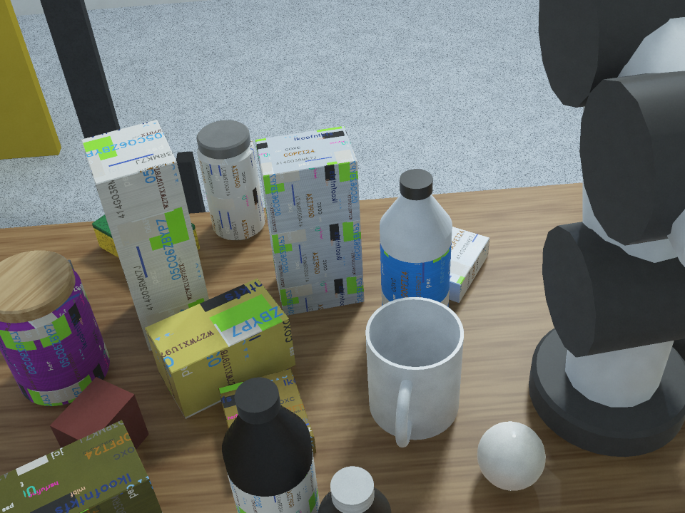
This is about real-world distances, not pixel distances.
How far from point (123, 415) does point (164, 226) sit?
0.567 ft

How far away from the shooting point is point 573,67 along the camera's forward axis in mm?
572

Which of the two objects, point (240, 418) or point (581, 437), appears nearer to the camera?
point (240, 418)

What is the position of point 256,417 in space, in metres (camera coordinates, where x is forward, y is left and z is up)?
(0.540, 0.057, -0.108)

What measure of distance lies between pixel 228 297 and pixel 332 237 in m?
0.117

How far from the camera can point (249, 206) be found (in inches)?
36.19

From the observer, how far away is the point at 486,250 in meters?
0.895

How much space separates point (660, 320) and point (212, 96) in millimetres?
2508

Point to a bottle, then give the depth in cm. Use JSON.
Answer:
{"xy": [415, 243], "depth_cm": 73.9}

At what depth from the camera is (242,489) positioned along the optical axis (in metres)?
0.576

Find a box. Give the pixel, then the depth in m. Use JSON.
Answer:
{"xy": [313, 218], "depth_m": 0.776}

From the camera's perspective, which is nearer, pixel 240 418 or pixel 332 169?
pixel 240 418

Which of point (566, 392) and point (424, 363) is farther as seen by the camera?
point (424, 363)

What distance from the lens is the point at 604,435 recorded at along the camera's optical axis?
69.0cm

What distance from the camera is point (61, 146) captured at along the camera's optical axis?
9.012 ft

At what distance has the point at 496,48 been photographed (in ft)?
10.131

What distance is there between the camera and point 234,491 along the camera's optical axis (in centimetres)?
59.5

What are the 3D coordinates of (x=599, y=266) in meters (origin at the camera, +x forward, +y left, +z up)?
(0.605, -0.192, -0.007)

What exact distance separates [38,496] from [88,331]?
0.178 m
